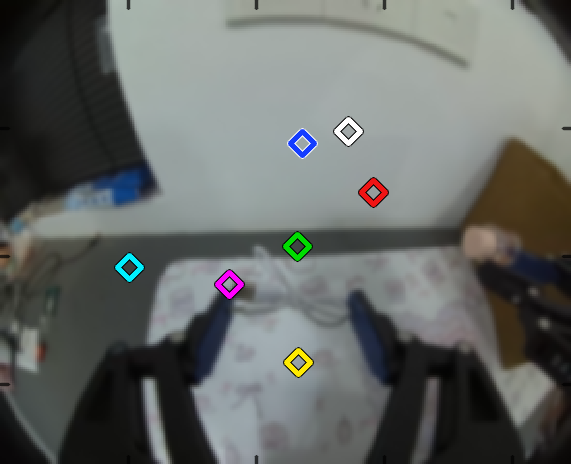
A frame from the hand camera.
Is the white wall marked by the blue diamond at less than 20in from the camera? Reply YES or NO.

YES.

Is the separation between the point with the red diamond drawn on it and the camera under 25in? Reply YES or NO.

YES.

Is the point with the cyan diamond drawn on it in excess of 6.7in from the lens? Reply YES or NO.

YES.

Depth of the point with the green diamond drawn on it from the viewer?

12.6in.

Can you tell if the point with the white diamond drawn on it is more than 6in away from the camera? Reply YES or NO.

YES.

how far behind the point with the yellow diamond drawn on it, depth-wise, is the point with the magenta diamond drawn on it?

2.4in.

